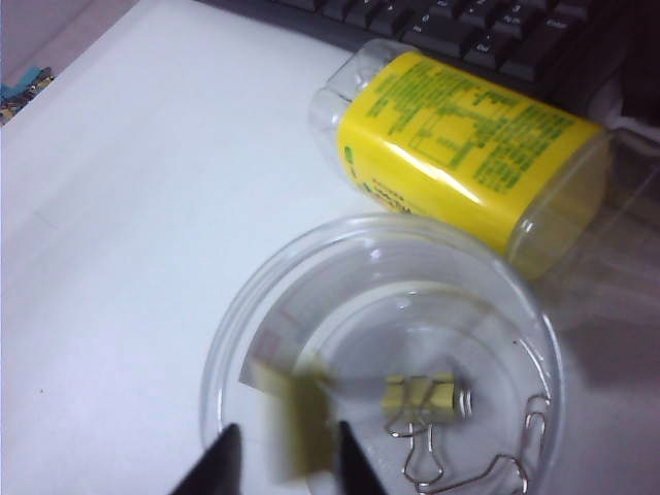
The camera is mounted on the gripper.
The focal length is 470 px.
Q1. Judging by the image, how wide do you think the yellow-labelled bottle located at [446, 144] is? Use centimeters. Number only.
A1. 5.3

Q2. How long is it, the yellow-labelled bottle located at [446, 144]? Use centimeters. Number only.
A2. 11.6

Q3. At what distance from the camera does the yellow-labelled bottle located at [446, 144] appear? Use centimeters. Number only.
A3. 16.1

